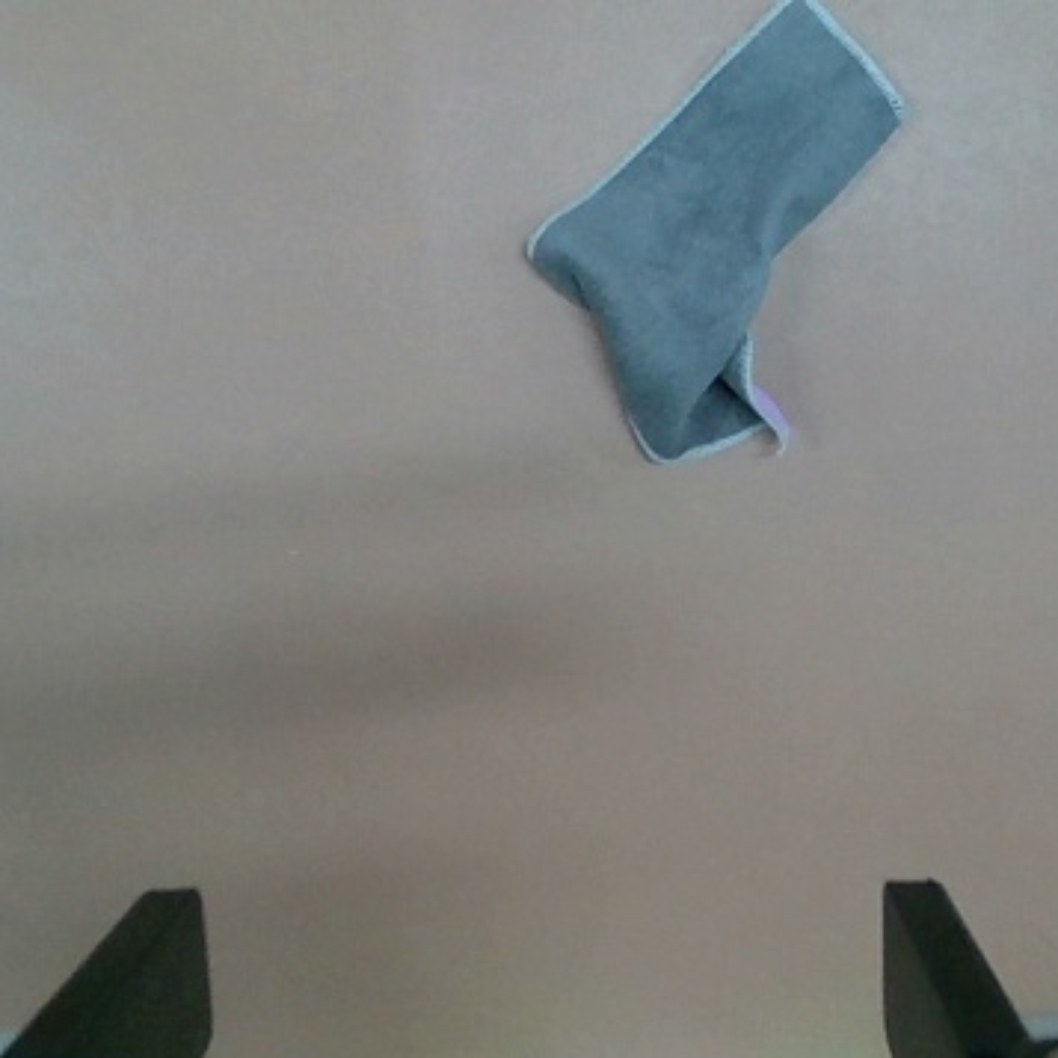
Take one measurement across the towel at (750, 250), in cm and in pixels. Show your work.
True size ~ 21.1 cm
Endpoints: (616, 380), (902, 104)
Size in pixels = sqrt((902 - 616)**2 + (380 - 104)**2) = 397 px
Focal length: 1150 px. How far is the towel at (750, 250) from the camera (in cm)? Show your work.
Depth = focal length * true size / size in pixels = 1150 * 21.1 / 397 = 61.1 cm
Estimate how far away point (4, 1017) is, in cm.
71.6
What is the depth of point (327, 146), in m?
0.615
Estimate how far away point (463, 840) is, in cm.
69.0
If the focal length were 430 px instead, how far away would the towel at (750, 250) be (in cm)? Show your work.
Depth = focal length * true size / size in pixels = 430 * 21.1 / 397 = 22.9 cm
